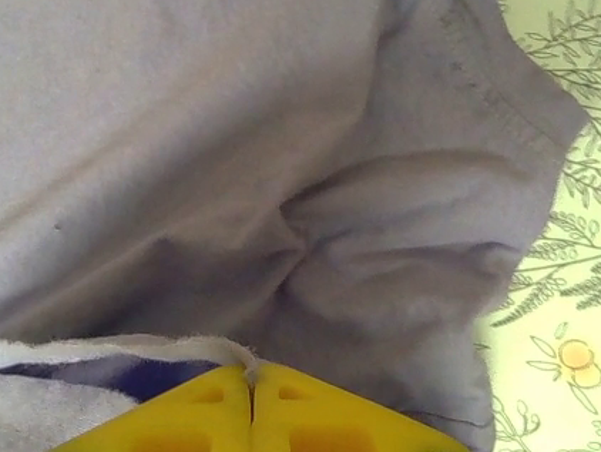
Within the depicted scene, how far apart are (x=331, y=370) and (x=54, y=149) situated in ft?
0.48

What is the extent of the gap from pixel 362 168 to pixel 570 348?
0.315ft

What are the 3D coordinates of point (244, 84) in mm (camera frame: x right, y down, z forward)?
(-22, -55, 211)

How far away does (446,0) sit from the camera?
0.21 m

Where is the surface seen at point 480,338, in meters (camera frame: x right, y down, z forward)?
(0.065, 0.040, 0.212)

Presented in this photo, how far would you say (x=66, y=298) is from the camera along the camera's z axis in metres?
0.21

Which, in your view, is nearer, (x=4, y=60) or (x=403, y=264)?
(x=403, y=264)

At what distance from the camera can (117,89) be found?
22.6 cm

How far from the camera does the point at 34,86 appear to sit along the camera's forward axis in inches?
9.08

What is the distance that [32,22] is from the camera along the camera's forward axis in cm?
23.0

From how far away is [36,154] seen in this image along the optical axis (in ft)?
0.76

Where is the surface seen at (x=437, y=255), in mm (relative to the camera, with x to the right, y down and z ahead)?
(48, 10, 203)

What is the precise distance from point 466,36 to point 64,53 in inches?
6.51

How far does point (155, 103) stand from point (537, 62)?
0.15 meters

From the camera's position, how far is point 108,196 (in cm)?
21.7

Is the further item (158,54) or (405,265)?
(158,54)

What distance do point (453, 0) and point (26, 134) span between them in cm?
18.4

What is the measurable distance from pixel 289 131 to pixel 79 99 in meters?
0.10

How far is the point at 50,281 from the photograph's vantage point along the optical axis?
0.722 ft

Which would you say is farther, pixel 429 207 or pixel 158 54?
pixel 158 54

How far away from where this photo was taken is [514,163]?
0.657 ft
